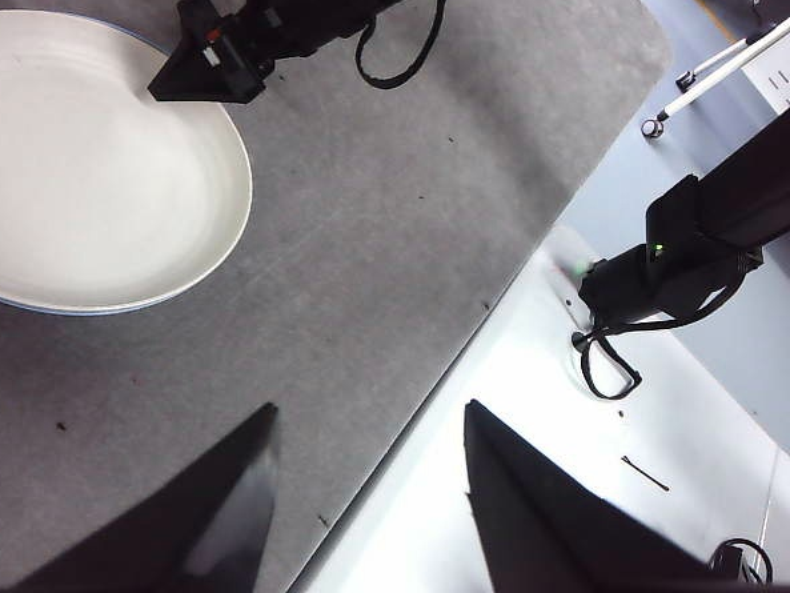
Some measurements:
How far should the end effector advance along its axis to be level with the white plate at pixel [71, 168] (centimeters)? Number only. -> 24.4
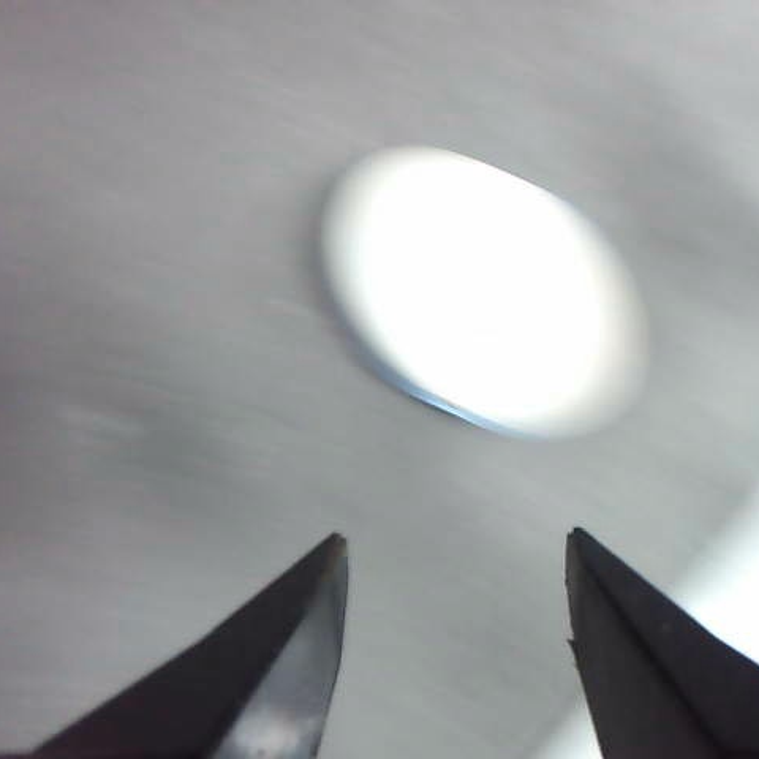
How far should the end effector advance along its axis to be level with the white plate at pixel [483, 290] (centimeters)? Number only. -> 38.3
